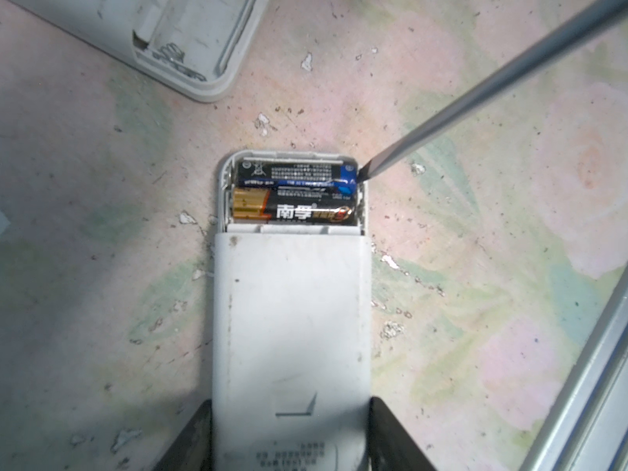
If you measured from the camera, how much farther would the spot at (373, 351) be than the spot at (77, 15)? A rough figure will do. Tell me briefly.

The gap is 0.03m.

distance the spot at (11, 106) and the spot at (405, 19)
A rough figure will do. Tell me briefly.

approx 0.16m

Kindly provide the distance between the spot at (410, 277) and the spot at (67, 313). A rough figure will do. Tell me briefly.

Around 0.13m, point to point.

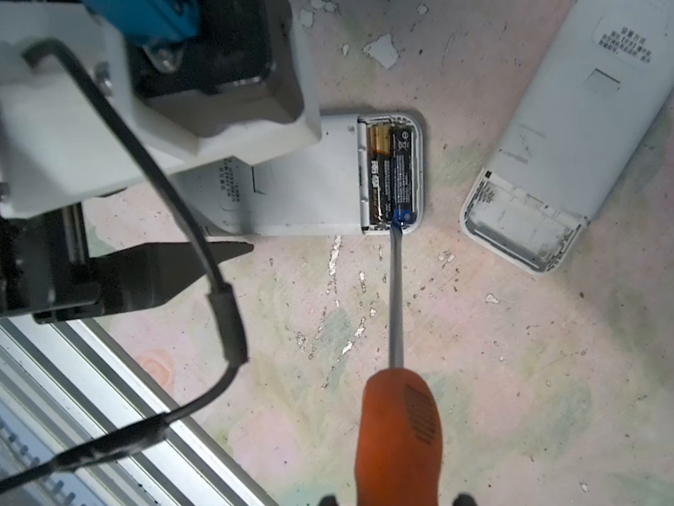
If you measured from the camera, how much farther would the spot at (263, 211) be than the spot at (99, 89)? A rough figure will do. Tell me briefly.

The gap is 0.14m.

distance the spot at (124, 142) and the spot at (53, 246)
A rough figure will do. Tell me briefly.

approx 0.05m

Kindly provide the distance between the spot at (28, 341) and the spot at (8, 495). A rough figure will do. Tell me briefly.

Around 0.12m, point to point.

